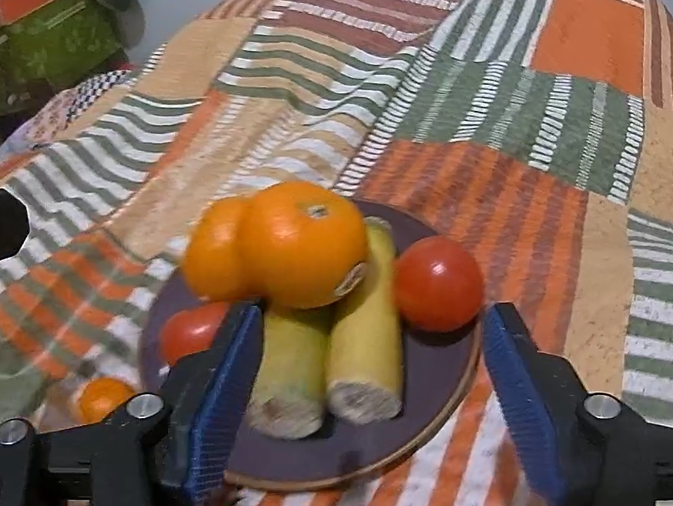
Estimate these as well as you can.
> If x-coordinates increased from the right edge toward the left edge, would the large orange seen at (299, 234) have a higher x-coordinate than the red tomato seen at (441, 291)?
yes
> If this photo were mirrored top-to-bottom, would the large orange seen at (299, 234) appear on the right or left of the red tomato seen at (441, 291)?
left
